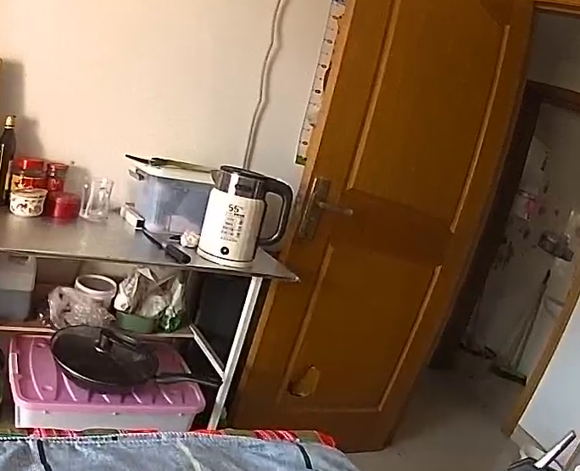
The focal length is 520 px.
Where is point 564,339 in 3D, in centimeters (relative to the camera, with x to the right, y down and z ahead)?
(155.8, 43.3, 260.6)

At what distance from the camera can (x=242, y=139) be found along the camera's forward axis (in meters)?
1.734

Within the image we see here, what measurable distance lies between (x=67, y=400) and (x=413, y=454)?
1.593 m

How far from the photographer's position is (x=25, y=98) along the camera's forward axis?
53.20 inches

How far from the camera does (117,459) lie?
0.500 metres

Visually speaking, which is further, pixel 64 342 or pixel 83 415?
pixel 64 342

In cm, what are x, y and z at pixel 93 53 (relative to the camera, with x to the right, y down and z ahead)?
(-52.8, -57.2, 141.9)

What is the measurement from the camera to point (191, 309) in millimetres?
1672

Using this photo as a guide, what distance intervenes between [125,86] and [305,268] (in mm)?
763

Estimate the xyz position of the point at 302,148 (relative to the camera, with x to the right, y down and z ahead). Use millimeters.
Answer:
(53, -308, 1849)

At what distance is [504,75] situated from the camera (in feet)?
5.664

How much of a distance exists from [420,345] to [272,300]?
0.722 meters

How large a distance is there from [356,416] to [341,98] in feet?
3.779

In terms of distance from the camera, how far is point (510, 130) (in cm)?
183.0

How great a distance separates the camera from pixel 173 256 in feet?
4.116

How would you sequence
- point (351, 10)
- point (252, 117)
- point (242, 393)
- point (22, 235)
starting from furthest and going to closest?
point (252, 117), point (242, 393), point (351, 10), point (22, 235)

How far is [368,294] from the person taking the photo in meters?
1.728

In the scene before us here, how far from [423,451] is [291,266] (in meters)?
1.262

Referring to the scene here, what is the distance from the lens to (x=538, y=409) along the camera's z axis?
2.655 m

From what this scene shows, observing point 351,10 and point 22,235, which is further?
point 351,10

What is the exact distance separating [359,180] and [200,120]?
524 mm

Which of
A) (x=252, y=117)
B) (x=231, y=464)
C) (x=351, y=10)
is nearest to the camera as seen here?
(x=231, y=464)

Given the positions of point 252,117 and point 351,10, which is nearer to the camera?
point 351,10
